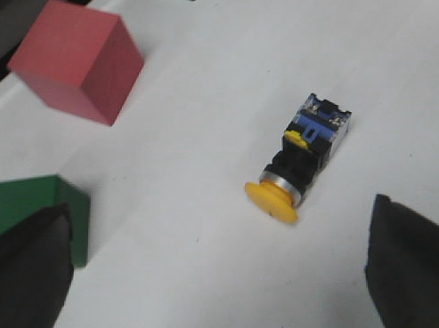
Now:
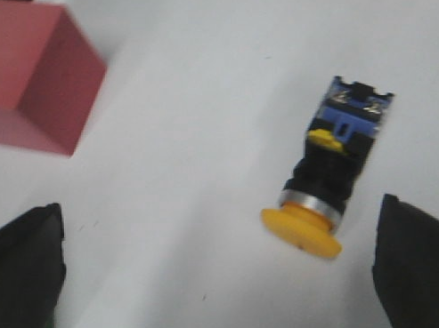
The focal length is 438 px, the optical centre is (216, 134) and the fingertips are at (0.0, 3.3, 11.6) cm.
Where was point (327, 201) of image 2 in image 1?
[292, 183]
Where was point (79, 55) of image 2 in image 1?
[125, 52]
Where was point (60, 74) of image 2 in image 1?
[110, 65]
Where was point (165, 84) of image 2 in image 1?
[187, 82]
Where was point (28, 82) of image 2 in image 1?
[90, 69]
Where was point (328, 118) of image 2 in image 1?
[301, 124]
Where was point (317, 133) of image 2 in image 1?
[290, 133]
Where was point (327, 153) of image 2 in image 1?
[297, 149]
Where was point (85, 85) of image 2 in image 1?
[126, 75]
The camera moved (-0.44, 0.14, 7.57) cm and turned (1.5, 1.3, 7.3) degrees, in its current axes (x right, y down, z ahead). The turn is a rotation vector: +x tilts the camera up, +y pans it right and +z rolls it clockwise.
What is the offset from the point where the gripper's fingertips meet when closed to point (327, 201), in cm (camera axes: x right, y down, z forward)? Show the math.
Match in image 1: (292, 183)
Lens distortion: small
Corrected for the turn = (292, 183) rotated by (-1.5, -1.3, -7.3) degrees = (288, 185)
Parallax in x = 288 - 327 = -39 px
Pixels from centre = 288 - 216 = 72 px
Depth = (focal length * move right - pixels from centre * move ahead) / parallax = (438 * (-0.44) - 72 * 7.57) / (-39) = (-192.72 - 545.04) / (-39) = -737.76 / (-39) = 18.9 cm
Right of the camera = (x - centre x) * depth / focal length = (327 - 216) * 18.9 / 438 = 4.8 cm
Down from the camera = (y - centre y) * depth / focal length = (201 - 134) * 18.9 / 438 = 2.9 cm
From the fingertips = (right, down, depth) - fingertips = (4.8, 2.9, 18.9) - (0.0, 3.3, 11.6) = (4.8, -0.4, 7.3) cm
Would closing now pinch that exact spot? no
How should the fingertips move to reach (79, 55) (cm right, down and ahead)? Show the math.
Match in image 1: (125, 52)
Lens distortion: small
Corrected for the turn = (125, 52) rotated by (-1.5, -1.3, -7.3) degrees = (106, 76)
Parallax in x = 106 - 79 = 27 px
Pixels from centre = 106 - 216 = -110 px
Depth = (focal length * move right - pixels from centre * move ahead) / parallax = (438 * (-0.44) - (-110) * 7.57) / 27 = (-192.72 - (-832.7)) / 27 = 639.98 / 27 = 23.7 cm
Right of the camera = (x - centre x) * depth / focal length = (79 - 216) * 23.7 / 438 = -7.4 cm
Down from the camera = (y - centre y) * depth / focal length = (55 - 134) * 23.7 / 438 = -4.3 cm
From the fingertips = (right, down, depth) - fingertips = (-7.4, -4.3, 23.7) - (0.0, 3.3, 11.6) = (-7.4, -7.6, 12.1) cm
Would closing now pinch that exact spot? no
